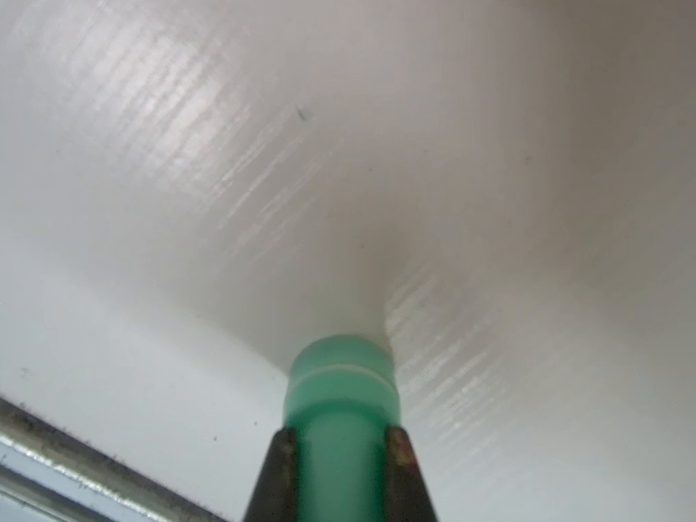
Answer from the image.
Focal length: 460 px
> The green stamp near column 341, row 480 and the spot at pixel column 13, row 196: distance in m? Just the number.
0.078
> distance from camera to the spot at pixel column 89, row 87 in m? Just the number.
0.077
> Camera-to-green stamp near column 341, row 480 range in m? Just the number.
0.081
> farther from camera: the spot at pixel column 84, row 482 or the spot at pixel column 402, row 462?
spot at pixel column 84, row 482
> Please compare the spot at pixel column 13, row 196 and the spot at pixel column 642, row 513 and say which is nearer to the camera.
spot at pixel column 13, row 196
> Give me the range from the camera to the spot at pixel column 73, row 243. Answer in m. Just the number.
0.093
